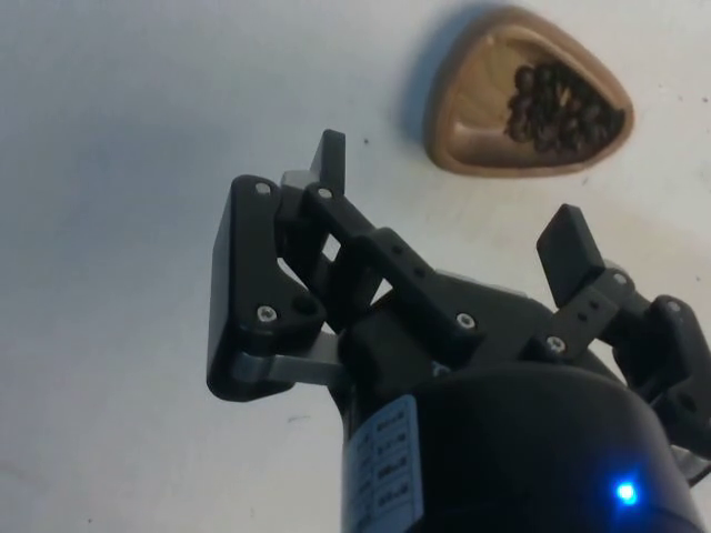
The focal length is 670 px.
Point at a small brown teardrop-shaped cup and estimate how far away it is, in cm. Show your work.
Pixel: (530, 97)
Opposite edges: (431, 92), (624, 92)
Apparent size = 624 − 431 = 193 px
Actual size ≈ 8.5 cm
Depth = focal length × actual size / apparent size = 670 × 8.5 / 193 = 29.5 cm
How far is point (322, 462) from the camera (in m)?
0.51
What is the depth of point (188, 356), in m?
0.43
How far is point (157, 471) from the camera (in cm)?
51.0
